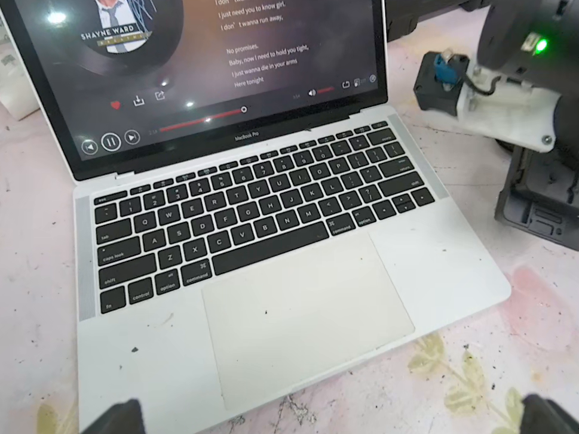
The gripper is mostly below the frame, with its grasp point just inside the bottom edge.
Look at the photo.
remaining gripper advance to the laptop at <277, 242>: 0.21 metres.
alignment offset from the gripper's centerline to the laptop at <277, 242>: Left by 0.04 metres, down by 0.09 metres.
